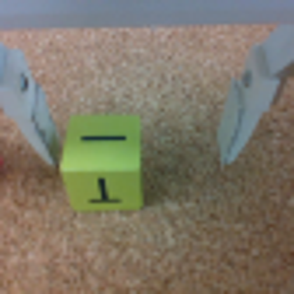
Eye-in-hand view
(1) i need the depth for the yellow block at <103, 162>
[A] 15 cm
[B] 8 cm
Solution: [A]
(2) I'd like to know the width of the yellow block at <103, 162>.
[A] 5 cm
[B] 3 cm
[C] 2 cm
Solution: [B]
